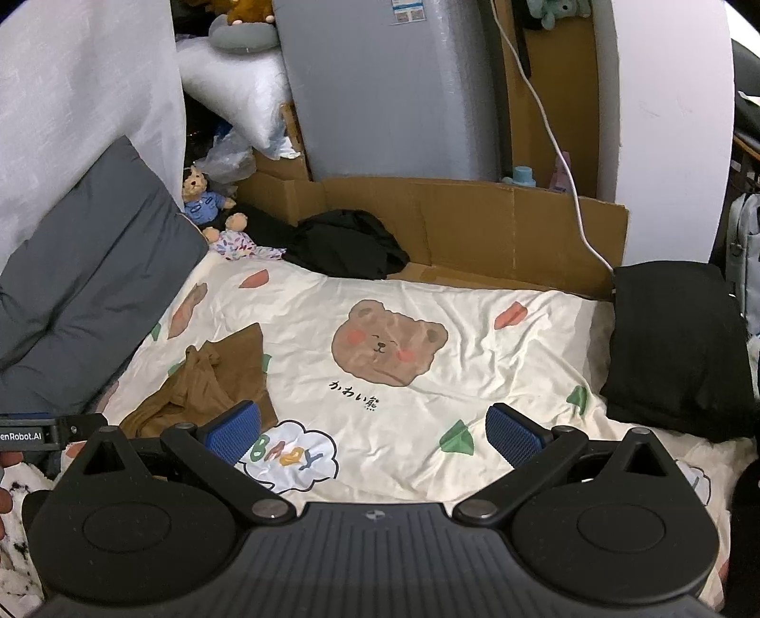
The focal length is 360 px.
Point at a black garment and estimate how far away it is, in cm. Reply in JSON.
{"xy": [336, 243], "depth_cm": 83.2}
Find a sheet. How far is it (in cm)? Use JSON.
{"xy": [394, 428], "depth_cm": 52.1}
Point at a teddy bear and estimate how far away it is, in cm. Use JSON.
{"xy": [381, 346], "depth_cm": 65.8}
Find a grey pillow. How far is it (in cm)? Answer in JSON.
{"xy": [104, 265], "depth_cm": 64.5}
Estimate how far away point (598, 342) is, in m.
0.549
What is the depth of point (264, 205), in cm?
102.3
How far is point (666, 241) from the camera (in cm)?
50.5
